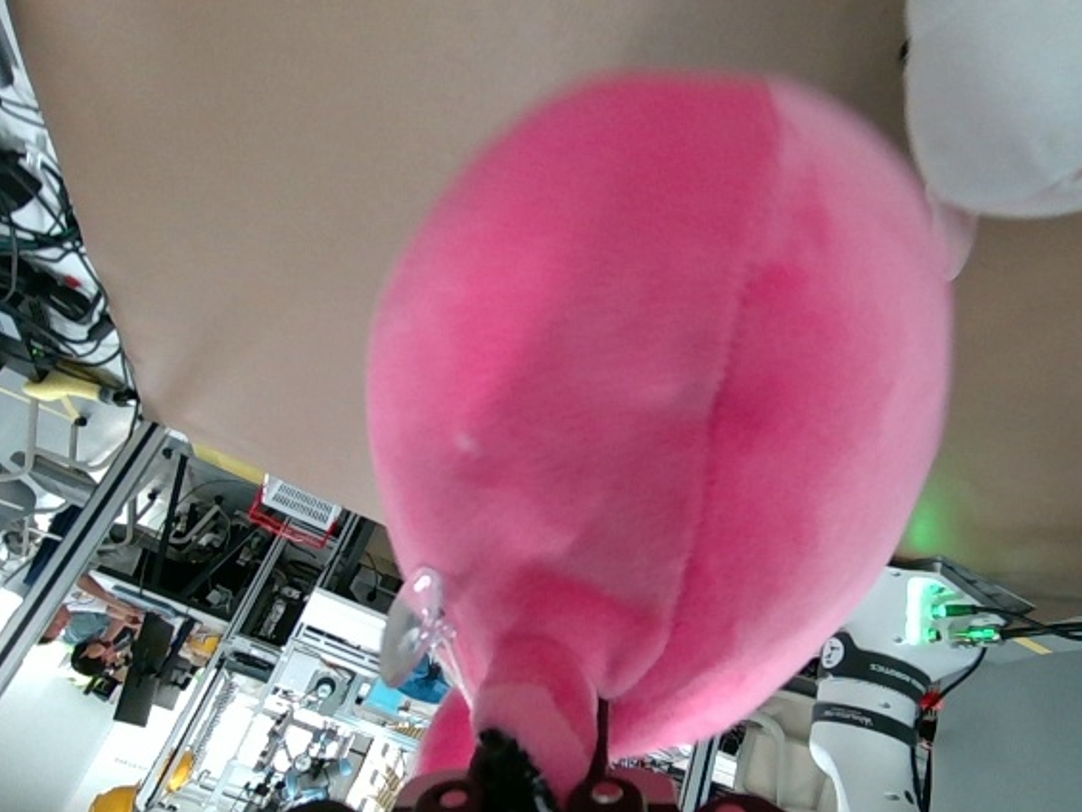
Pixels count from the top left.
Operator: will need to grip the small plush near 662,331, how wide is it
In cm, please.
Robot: 13.3 cm
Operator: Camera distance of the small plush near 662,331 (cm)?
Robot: 15.3 cm
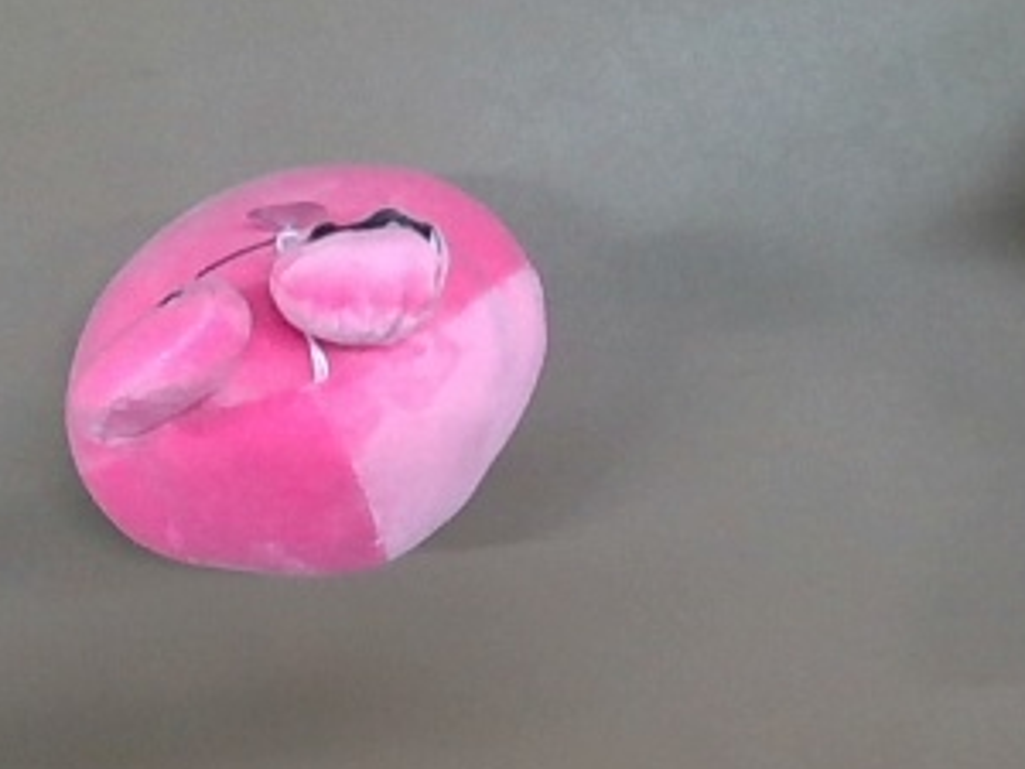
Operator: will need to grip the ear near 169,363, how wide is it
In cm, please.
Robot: 2.9 cm
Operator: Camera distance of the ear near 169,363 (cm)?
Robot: 38.6 cm
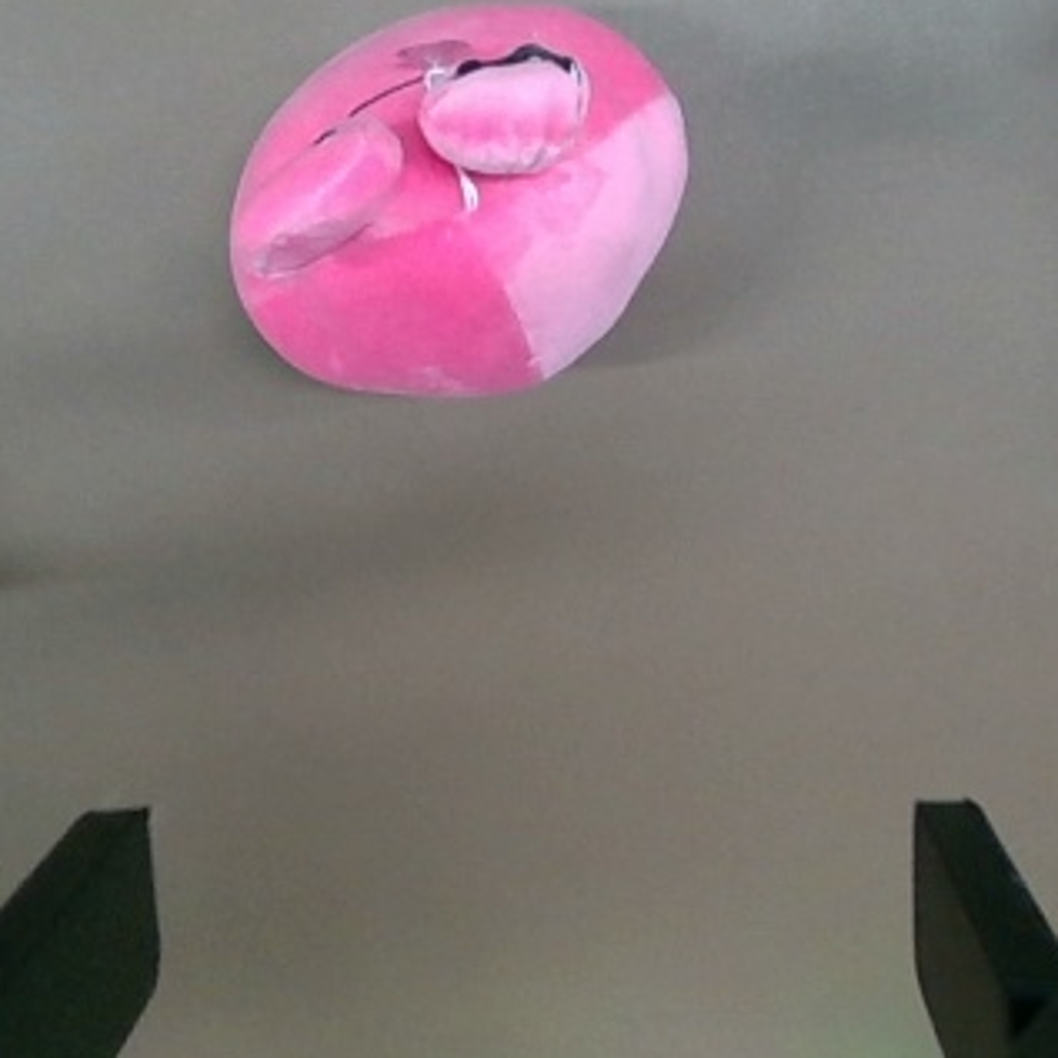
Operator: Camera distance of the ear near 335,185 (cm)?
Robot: 39.3 cm
